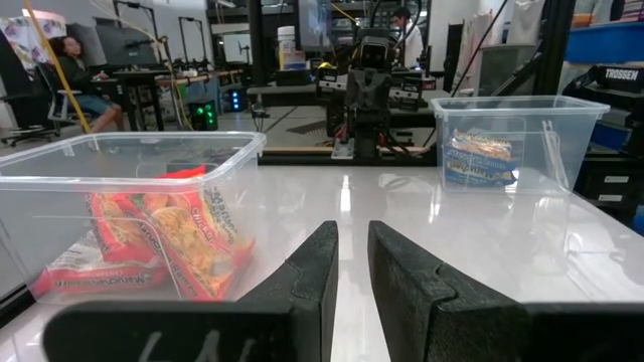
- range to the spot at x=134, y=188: 25.2 centimetres
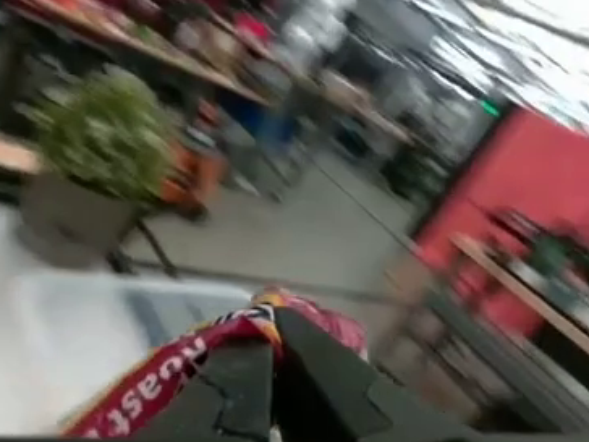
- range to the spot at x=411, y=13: 521.7 centimetres
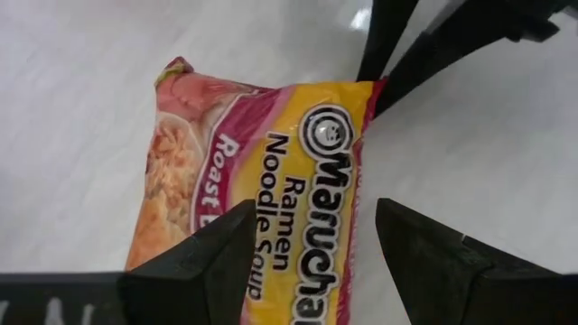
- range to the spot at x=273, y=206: 12.3 centimetres
